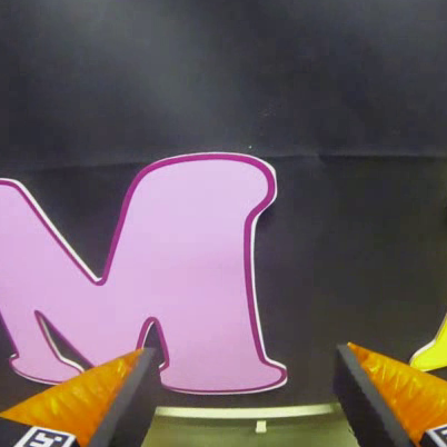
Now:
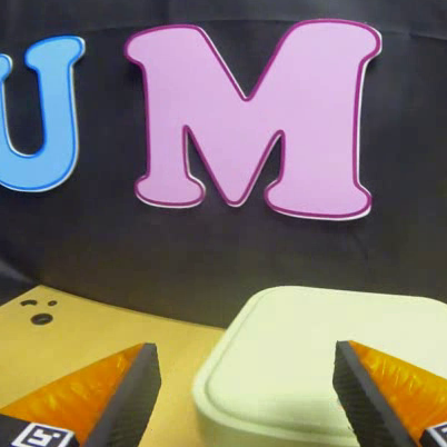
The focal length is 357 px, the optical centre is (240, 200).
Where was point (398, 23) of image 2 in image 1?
[302, 142]
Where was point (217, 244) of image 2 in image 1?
hidden
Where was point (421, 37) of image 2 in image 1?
[338, 157]
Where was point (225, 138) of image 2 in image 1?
[87, 324]
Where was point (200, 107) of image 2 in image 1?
[46, 291]
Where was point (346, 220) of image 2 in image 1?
[261, 391]
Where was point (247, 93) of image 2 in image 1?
[98, 274]
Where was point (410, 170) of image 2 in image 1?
[334, 335]
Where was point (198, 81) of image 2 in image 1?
[34, 260]
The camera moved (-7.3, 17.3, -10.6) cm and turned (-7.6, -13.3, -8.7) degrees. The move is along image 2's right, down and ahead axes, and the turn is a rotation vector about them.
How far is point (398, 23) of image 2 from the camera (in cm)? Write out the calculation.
Match in image 1: (302, 142)
Lens distortion: too large to triangulate
Depth ~ 35.9 cm
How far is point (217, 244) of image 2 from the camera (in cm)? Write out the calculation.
Match in image 1: hidden, so can't triangulate
Depth ~ 54.8 cm
